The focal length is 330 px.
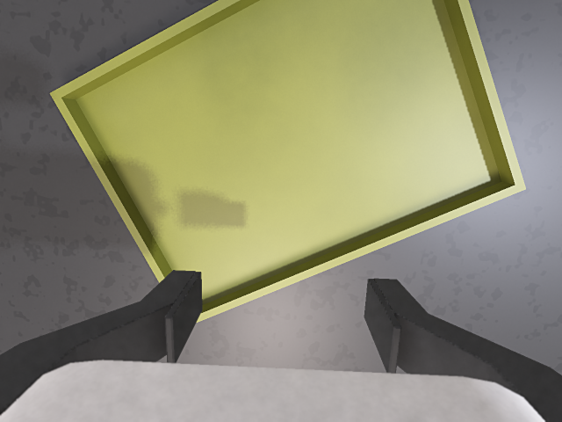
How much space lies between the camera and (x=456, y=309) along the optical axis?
0.852ft

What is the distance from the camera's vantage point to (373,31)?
214 millimetres

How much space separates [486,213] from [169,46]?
250 millimetres

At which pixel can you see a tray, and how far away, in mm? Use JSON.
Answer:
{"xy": [292, 136], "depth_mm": 231}

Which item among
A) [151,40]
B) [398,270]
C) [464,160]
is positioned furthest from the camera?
[398,270]

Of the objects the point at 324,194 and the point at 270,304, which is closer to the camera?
the point at 324,194

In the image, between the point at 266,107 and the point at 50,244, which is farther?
the point at 50,244

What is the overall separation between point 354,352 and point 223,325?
0.110 meters

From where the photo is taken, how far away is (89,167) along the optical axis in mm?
246

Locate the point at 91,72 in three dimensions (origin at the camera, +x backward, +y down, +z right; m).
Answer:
(-0.213, -0.089, -0.122)

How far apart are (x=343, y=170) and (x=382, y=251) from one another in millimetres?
70

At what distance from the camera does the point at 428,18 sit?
8.30 inches

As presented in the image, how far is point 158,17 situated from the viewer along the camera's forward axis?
0.722 feet

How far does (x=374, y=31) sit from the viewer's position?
0.214 metres

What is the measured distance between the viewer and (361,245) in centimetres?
23.6

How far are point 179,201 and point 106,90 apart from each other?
90 millimetres

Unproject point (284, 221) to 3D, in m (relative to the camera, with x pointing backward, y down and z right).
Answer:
(-0.246, 0.008, 0.002)

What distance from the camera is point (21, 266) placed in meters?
0.267
